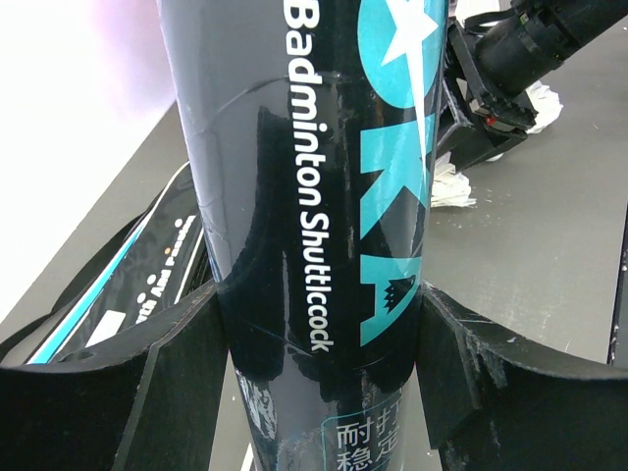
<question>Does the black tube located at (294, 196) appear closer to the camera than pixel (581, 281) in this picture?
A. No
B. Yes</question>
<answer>B</answer>
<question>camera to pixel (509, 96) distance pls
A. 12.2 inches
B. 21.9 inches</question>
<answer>A</answer>
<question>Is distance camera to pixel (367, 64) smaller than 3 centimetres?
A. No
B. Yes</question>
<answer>A</answer>
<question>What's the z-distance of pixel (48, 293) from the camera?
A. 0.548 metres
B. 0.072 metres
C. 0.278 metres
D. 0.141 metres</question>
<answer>A</answer>
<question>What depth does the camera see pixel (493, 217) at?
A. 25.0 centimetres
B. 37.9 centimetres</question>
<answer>B</answer>
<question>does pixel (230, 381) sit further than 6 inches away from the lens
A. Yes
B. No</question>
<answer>B</answer>
